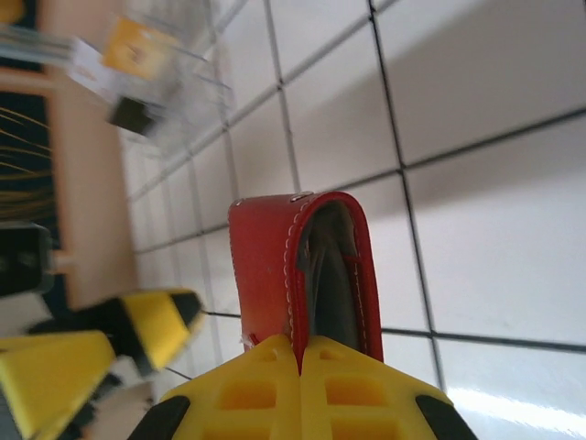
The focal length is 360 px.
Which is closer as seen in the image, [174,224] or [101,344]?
[101,344]

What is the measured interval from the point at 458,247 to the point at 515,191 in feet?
0.13

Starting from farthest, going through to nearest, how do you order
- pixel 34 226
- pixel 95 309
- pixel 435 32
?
1. pixel 95 309
2. pixel 34 226
3. pixel 435 32

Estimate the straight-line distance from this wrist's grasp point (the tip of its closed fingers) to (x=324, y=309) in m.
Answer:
0.01

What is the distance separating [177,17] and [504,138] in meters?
0.43

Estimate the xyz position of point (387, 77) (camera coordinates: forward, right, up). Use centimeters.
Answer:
(22.2, 5.9, 9.0)

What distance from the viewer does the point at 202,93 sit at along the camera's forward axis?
1.352 feet

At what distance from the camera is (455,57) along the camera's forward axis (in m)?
0.19

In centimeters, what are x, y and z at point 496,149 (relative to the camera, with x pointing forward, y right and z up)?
(17.7, 10.0, 3.6)

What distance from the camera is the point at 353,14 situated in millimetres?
238

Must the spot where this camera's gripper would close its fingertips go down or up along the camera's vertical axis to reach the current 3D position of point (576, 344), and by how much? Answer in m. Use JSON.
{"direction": "down", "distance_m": 0.019}

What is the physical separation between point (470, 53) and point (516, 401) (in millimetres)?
177

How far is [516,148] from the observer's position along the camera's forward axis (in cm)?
17.0

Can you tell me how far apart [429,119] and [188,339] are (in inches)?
8.15

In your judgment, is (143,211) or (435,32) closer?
(435,32)

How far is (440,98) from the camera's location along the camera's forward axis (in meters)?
0.20

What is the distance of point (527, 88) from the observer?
164 millimetres

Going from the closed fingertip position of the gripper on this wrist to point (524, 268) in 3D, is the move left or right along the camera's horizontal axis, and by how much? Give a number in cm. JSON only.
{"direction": "right", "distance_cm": 10.9}

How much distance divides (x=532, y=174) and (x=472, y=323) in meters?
0.08

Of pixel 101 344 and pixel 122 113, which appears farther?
pixel 122 113

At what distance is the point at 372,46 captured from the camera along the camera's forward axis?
0.751ft

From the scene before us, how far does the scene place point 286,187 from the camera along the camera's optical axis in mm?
310

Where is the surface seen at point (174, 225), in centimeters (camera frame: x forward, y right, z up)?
(52.2, -17.1, -0.2)

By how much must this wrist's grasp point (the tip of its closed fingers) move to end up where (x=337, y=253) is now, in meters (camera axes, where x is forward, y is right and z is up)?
(0.009, 0.010, 0.026)

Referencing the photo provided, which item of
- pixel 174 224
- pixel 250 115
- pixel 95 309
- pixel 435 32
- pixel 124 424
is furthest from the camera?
pixel 124 424

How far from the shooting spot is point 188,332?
0.24 metres

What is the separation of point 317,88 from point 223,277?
0.780ft
